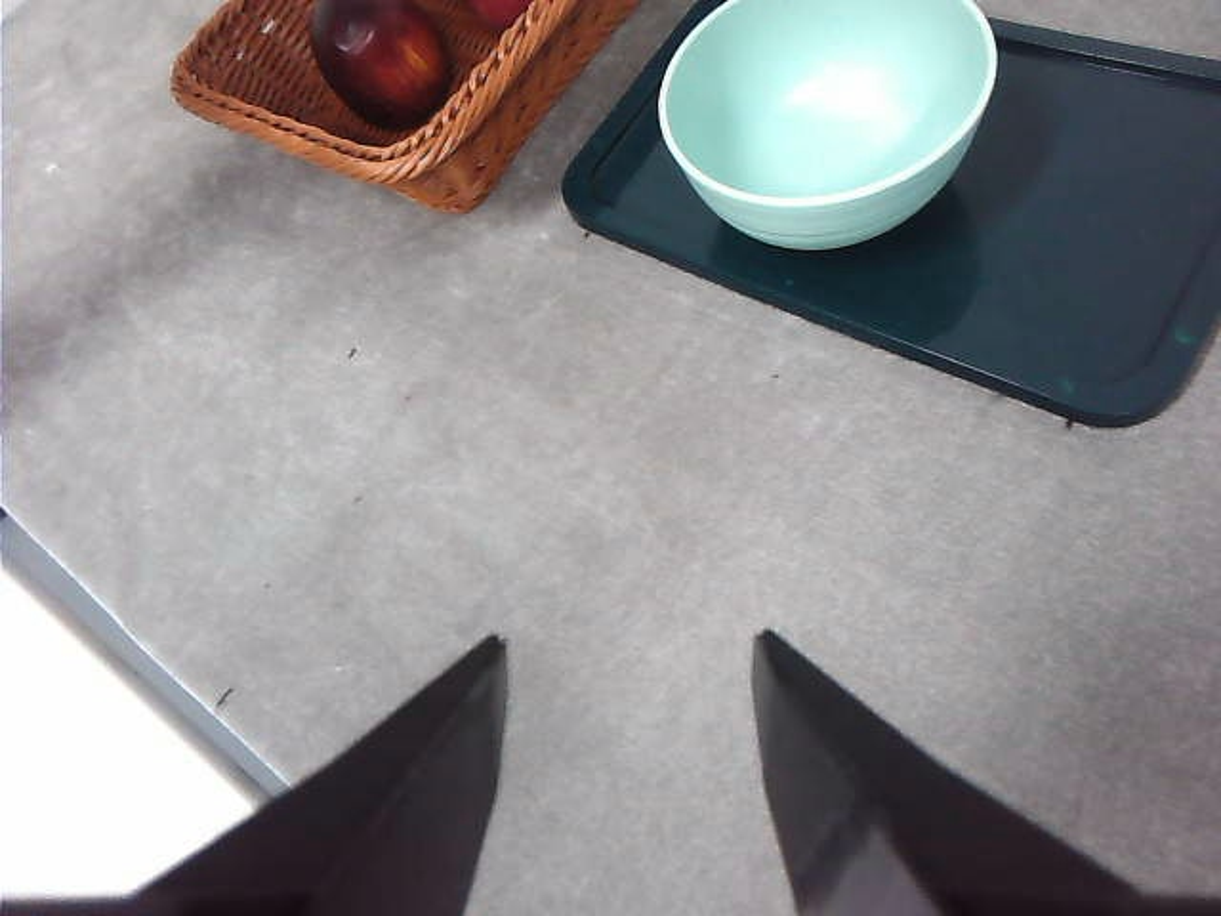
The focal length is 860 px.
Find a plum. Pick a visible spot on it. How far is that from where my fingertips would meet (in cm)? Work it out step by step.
Where the fingertips would meet: at (632, 661), depth: about 12.3 cm
Plum: at (382, 54), depth: about 40.7 cm
Forward = object depth - fingertip depth = 40.7 - 12.3 = 28.4 cm
Right of the fingertips: about -11.5 cm
Down from the fingertips: about -21.8 cm
Total distance = sqrt(forward^2 + right^2 + down^2) = sqrt(28.4^2 + (-11.5)^2 + (-21.8)^2) = 37.6 cm
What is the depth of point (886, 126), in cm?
36.0
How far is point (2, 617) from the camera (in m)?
0.40
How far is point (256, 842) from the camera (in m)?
0.07
